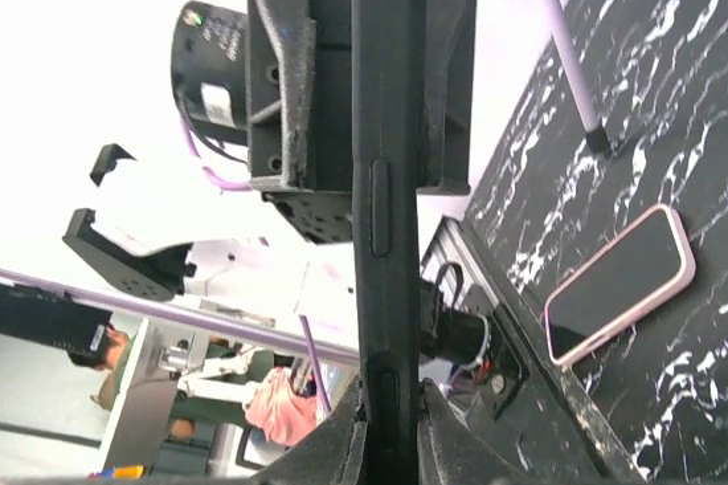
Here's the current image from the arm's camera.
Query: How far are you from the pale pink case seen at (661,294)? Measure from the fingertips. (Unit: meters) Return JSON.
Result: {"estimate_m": 0.293}
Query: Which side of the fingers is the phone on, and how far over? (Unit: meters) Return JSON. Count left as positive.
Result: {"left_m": -0.188}
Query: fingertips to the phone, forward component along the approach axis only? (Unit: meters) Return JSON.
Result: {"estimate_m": 0.207}
